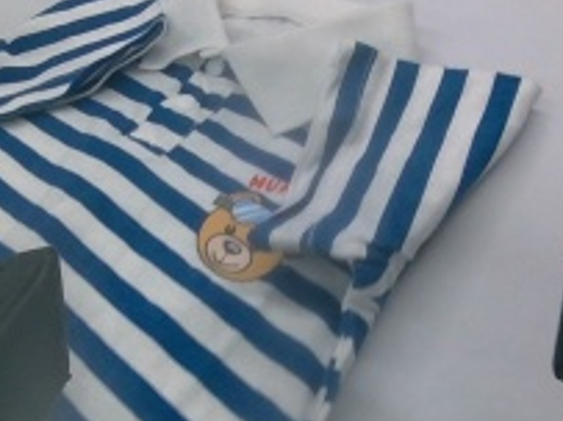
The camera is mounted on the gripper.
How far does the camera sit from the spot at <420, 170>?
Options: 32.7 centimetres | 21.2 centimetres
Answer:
21.2 centimetres
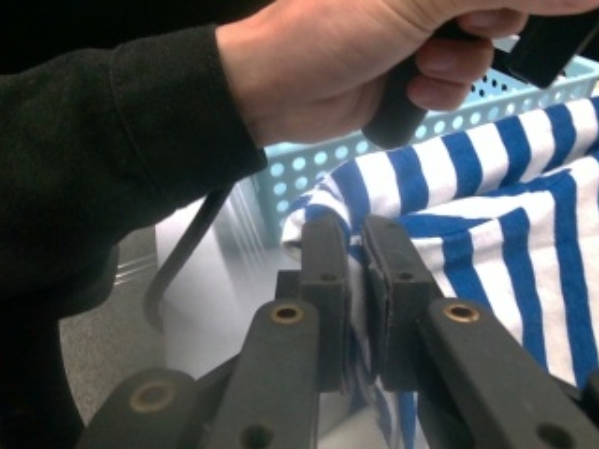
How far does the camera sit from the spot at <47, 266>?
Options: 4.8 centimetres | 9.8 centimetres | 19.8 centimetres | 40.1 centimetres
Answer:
19.8 centimetres
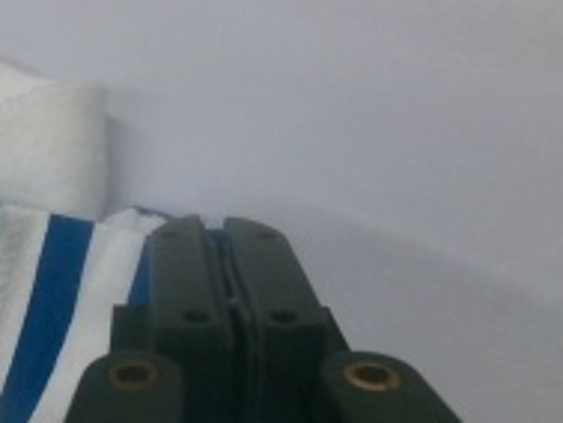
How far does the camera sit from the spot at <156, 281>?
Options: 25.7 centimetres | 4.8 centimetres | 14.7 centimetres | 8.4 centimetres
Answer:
8.4 centimetres
